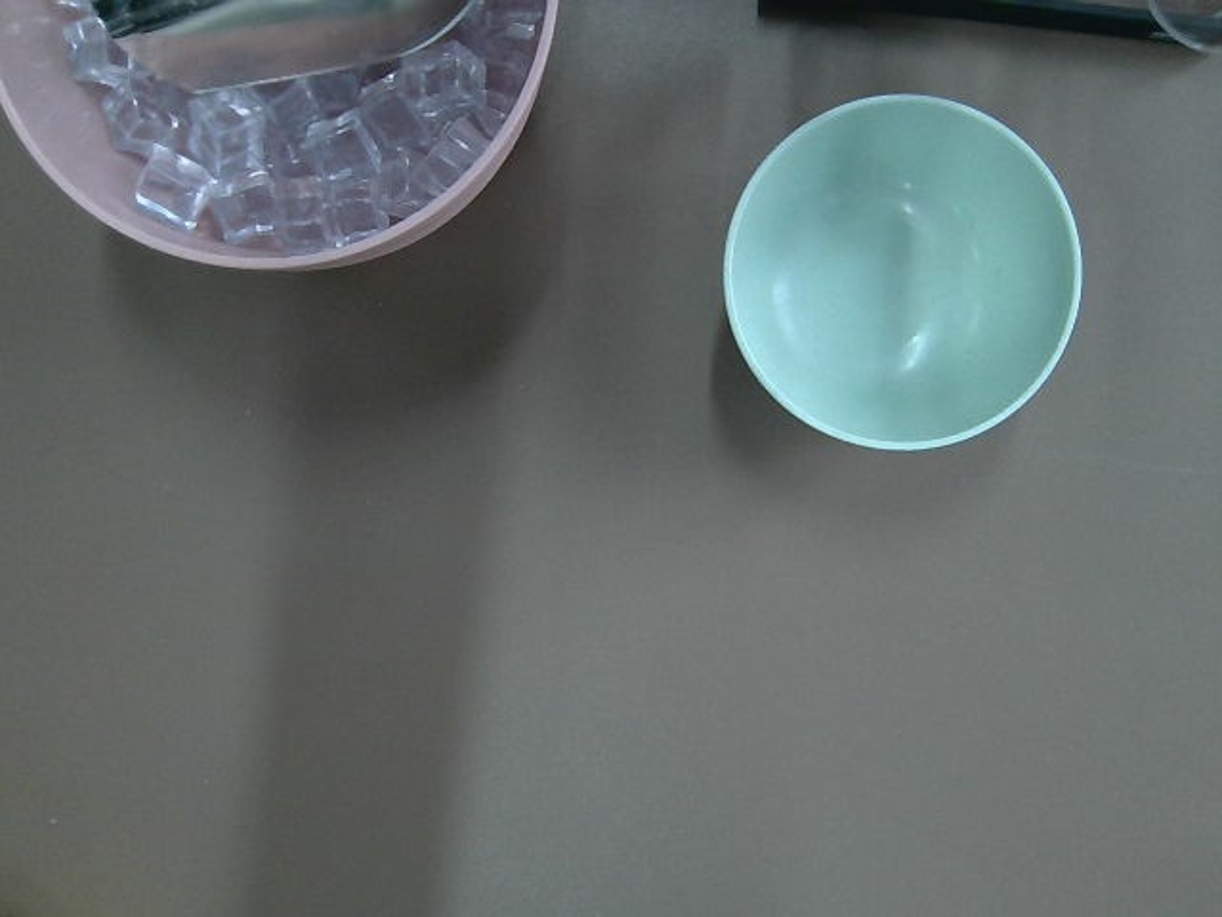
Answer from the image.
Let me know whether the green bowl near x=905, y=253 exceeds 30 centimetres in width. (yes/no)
No
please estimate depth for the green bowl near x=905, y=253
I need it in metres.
0.388
